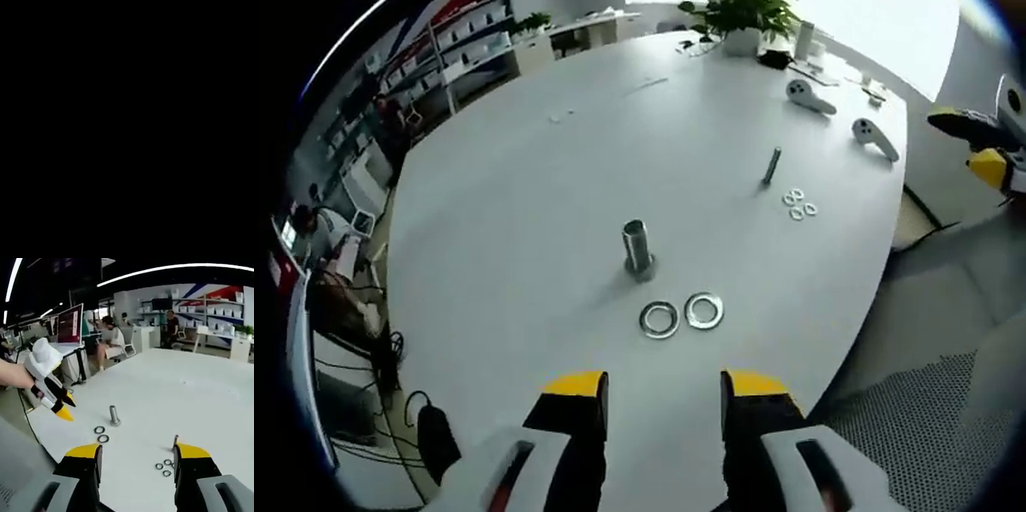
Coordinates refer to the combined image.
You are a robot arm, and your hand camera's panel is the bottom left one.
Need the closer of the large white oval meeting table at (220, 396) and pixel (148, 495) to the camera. pixel (148, 495)
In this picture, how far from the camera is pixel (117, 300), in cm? 575.5 cm
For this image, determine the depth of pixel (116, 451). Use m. 0.330 m
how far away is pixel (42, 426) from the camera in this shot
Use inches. 16.7 in
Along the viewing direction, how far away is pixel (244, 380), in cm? 57.5 cm
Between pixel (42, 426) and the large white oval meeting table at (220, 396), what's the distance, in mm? 693 mm
